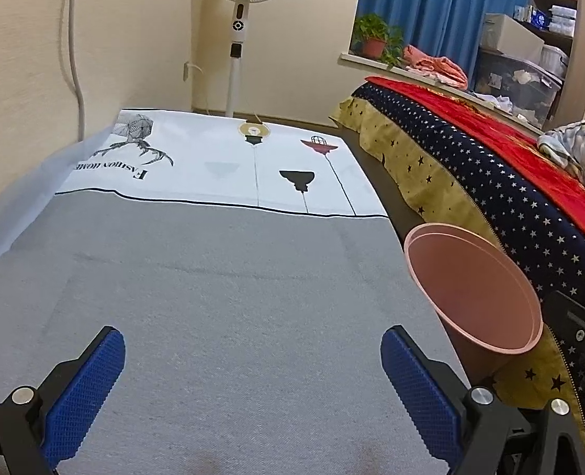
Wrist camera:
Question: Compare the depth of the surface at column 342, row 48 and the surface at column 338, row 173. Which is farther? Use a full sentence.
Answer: Between the surface at column 342, row 48 and the surface at column 338, row 173, the one lying at greater depth is the surface at column 342, row 48.

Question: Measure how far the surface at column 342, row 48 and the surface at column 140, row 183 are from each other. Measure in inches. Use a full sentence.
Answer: A string stretched from the surface at column 342, row 48 to the surface at column 140, row 183 would measure 59.7 in.

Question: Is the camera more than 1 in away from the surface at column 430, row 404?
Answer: Yes.

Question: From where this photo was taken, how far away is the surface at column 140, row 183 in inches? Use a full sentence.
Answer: Looking through the camera, the surface at column 140, row 183 is about 16.2 in away.

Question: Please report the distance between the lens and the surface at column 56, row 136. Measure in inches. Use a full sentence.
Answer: The surface at column 56, row 136 lies at roughly 13.7 in from the camera.

